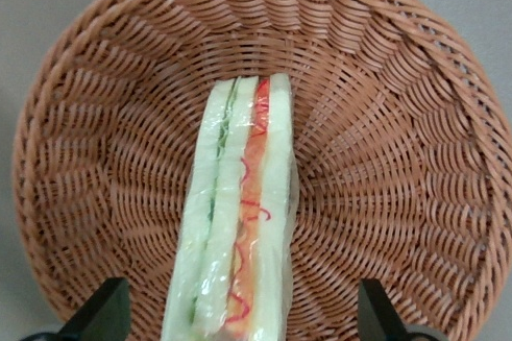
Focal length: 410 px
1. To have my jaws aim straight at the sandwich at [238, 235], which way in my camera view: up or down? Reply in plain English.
Go up to aim at the sandwich at [238, 235].
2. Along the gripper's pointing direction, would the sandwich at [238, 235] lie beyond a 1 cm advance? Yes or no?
yes
